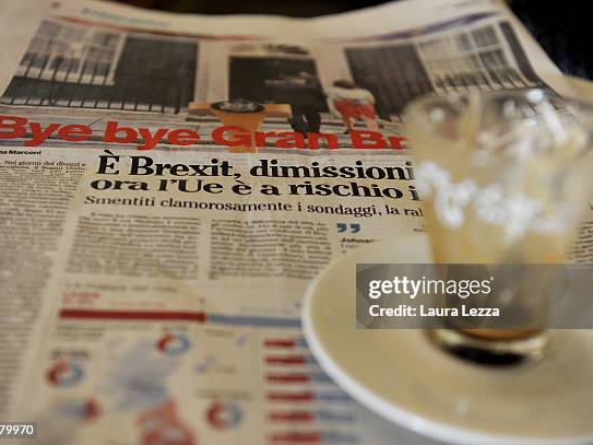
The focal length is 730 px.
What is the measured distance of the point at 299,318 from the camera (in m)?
0.34

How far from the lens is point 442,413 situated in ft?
0.87

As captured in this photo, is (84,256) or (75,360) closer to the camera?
(75,360)

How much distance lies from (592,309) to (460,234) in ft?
0.29

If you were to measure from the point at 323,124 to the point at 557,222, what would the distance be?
0.27 meters

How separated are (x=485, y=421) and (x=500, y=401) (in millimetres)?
17

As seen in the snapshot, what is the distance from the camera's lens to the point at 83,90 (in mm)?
548

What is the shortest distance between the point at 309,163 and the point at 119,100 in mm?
164

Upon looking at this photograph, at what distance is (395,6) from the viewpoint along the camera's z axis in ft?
2.27

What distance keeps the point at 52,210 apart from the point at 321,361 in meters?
0.19

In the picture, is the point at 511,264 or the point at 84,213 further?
the point at 84,213

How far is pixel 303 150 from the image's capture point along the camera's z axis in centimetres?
49

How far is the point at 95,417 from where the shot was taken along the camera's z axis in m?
0.28

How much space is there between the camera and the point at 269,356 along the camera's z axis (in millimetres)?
315

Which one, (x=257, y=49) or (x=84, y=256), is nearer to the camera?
(x=84, y=256)

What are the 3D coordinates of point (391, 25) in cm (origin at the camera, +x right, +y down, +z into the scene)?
(9, -18, 67)

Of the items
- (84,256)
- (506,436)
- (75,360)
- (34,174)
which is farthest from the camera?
(34,174)

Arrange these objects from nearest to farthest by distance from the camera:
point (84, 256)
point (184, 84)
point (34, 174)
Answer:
point (84, 256) < point (34, 174) < point (184, 84)

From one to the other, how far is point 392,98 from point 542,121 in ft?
0.86

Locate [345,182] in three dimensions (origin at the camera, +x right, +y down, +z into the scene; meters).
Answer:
(0.03, -0.03, 0.45)

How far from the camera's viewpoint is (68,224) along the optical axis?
39 cm

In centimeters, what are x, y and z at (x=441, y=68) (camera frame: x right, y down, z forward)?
(12, -13, 61)

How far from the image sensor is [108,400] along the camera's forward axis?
0.29 meters
